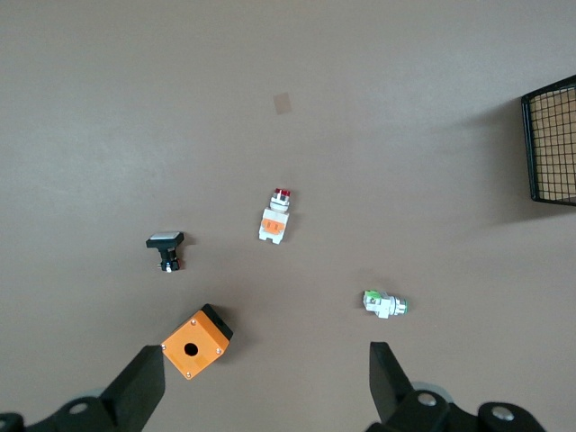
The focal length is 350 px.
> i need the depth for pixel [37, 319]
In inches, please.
23.9 inches.
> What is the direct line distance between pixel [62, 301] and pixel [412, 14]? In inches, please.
28.5 inches.
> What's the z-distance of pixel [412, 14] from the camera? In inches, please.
19.5 inches.
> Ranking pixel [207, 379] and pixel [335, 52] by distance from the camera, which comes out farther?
Pixel [207, 379].
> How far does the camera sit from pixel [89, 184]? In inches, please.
22.2 inches.
